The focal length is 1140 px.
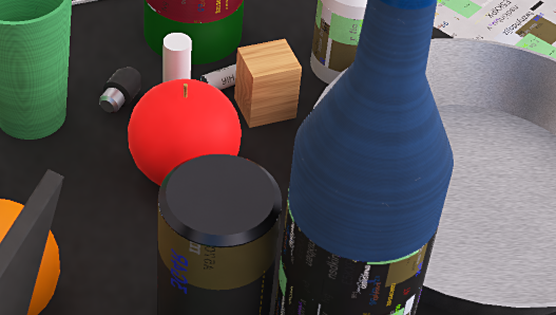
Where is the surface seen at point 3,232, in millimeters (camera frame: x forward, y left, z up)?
(639, 154, -42)

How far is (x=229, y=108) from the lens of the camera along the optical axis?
2.436 ft

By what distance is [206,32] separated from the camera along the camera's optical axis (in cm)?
83.6

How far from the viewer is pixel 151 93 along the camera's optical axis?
74.0 cm

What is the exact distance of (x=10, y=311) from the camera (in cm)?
53.6

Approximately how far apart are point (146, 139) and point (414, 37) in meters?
0.290

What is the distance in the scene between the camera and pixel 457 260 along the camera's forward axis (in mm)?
738

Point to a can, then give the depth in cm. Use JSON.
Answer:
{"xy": [216, 260], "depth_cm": 59.2}

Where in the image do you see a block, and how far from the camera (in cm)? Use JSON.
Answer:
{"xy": [267, 82], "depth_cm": 78.8}

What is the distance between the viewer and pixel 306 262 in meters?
0.563

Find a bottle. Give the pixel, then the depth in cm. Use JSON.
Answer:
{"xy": [369, 178], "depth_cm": 51.1}

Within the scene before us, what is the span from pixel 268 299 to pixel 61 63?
224 millimetres

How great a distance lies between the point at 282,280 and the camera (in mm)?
600

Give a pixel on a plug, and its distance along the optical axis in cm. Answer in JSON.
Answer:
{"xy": [120, 89], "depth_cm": 80.6}

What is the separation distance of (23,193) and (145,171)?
0.278 ft

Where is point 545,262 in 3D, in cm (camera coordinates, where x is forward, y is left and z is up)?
(74.2, -17.3, -6.8)

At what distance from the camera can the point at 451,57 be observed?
830 mm
